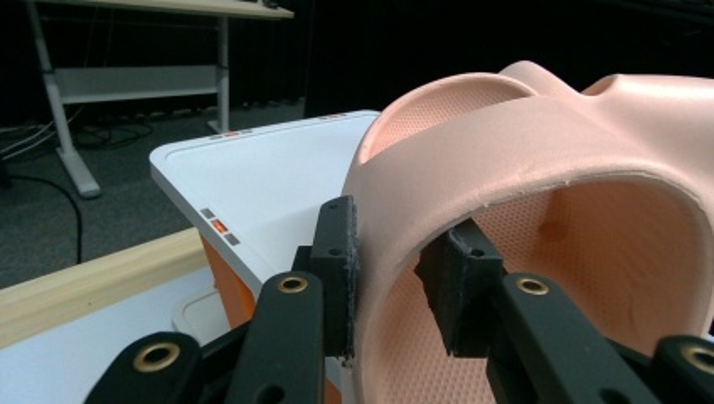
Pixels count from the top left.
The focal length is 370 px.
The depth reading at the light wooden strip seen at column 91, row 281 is 378 mm.
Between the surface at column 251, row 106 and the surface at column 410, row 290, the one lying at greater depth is the surface at column 251, row 106.
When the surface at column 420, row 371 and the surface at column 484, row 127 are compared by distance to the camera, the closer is the surface at column 484, row 127.
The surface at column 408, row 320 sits 123 mm from the camera.
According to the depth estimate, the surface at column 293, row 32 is 2369 mm from the camera.
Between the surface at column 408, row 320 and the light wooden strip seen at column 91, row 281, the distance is 391 mm.
